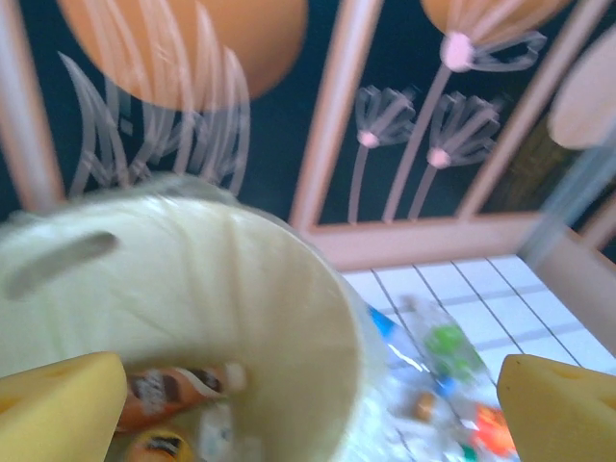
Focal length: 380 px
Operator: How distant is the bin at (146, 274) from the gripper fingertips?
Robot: approx 314 millimetres
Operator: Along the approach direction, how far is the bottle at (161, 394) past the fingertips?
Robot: 205 millimetres ahead.
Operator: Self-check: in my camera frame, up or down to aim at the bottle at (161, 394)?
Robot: Move down in the image.
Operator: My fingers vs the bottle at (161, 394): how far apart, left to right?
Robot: Roughly 152 millimetres to the left for the bottle at (161, 394).
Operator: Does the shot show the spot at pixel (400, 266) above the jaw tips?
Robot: Yes.
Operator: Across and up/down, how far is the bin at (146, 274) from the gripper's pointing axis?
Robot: The sideways and vertical offset from the gripper's axis to the bin at (146, 274) is 157 millimetres to the left and 126 millimetres down.
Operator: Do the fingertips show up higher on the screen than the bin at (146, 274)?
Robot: No.
